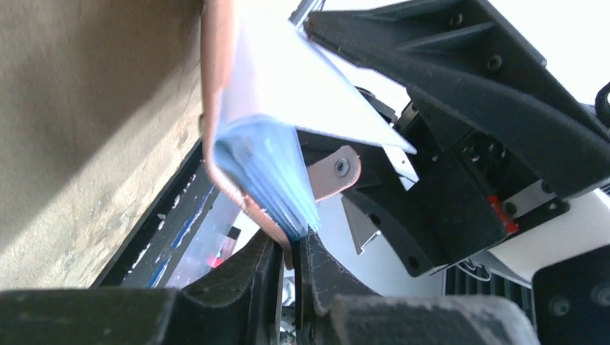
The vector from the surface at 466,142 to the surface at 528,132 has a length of 1.6 inches.
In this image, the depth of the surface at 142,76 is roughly 4.8 inches.
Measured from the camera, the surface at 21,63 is 2.8 inches away.
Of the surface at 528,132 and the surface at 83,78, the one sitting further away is the surface at 528,132.
